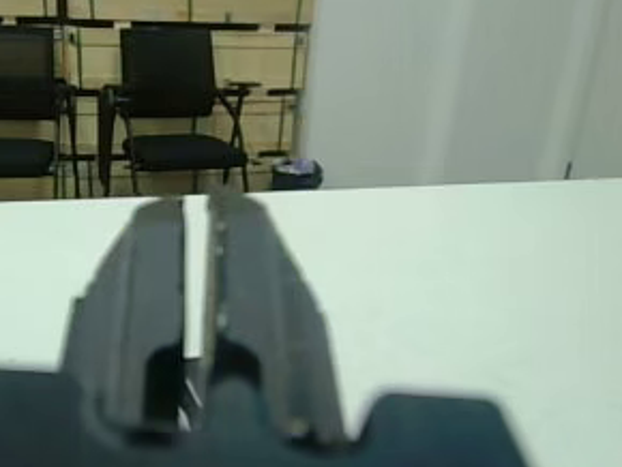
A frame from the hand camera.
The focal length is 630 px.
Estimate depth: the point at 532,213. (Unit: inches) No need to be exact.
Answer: The point at 532,213 sits about 26 inches away.
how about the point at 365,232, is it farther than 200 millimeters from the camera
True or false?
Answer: True.
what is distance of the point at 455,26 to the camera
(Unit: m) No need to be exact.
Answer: 2.70 meters or so.
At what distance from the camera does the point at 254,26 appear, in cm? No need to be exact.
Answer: It's about 278 centimeters away.
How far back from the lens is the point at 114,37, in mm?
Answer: Estimated at 2576 millimeters.
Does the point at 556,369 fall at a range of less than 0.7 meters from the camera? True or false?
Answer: True.
